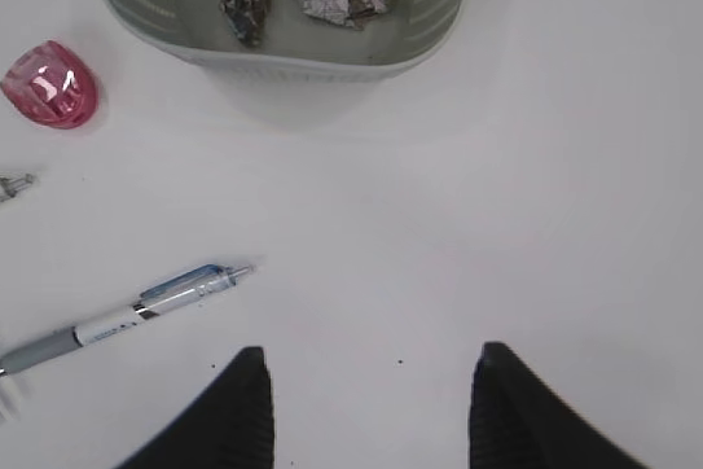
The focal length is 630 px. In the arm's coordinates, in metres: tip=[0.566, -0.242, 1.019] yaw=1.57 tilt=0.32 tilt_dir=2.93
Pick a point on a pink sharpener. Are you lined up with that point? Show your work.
Pink sharpener: pixel (49, 84)
Where the gripper would land: (332, 228)
Gap right in the picture: about -0.141 m
Gap up in the picture: about 0.075 m
Picture right, in the arm's axes = (cos(yaw), sin(yaw)) = (cos(1.57), sin(1.57)) = (0.001, 1.000)
Picture up, in the arm's axes = (-sin(yaw), cos(yaw)) = (-1.000, 0.001)
Move = gap right * picture right + gap up * picture up = -0.141 * (0.001, 1.000) + 0.075 * (-1.000, 0.001) = (-0.075, -0.141) m
Goal = tip + move = (0.566, -0.242) + (-0.075, -0.141) = (0.491, -0.383) m
Length of the move = sqrt((-0.075)^2 + (-0.141)^2) = 0.160 m
Lined up (within 0.02 m)? 0.160 >= 0.02, so no
